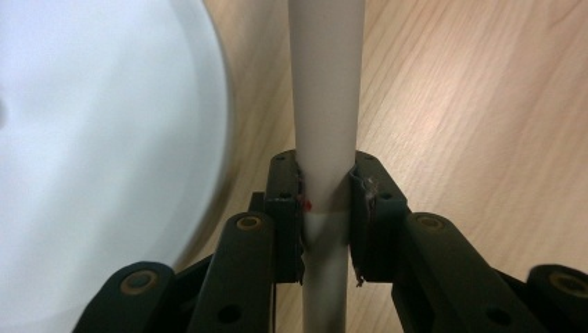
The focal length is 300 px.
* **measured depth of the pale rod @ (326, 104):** 7.3 centimetres
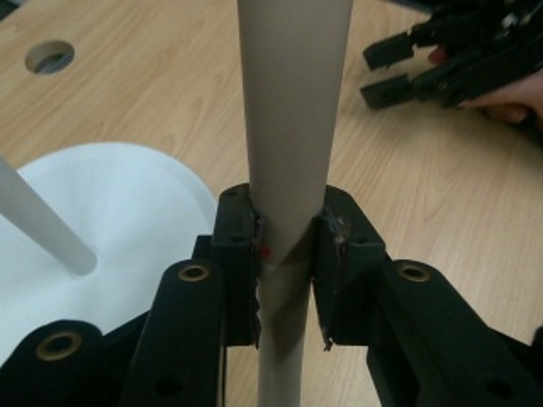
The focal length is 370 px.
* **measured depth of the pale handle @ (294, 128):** 7.3 centimetres
